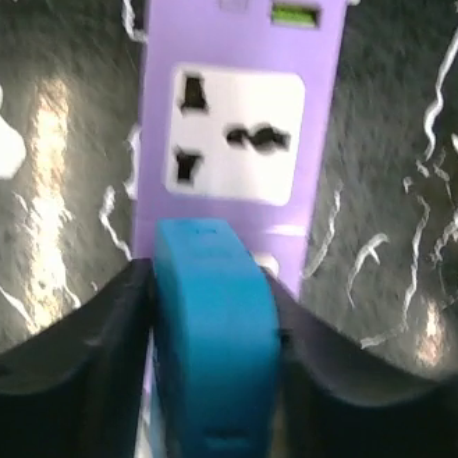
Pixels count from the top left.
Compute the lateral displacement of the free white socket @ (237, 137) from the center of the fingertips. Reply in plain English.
0.9cm right to line up with the free white socket @ (237, 137).
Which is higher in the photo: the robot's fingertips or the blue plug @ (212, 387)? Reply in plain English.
In the photo, the robot's fingertips appear higher than the blue plug @ (212, 387).
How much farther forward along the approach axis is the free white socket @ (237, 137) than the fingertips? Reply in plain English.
Approximately 2.1cm.
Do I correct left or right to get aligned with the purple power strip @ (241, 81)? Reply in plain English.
Right, no doubt.
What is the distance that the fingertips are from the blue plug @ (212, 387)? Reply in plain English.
Roughly 5.2cm.
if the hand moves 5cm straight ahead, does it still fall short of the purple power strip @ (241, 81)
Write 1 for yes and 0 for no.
0
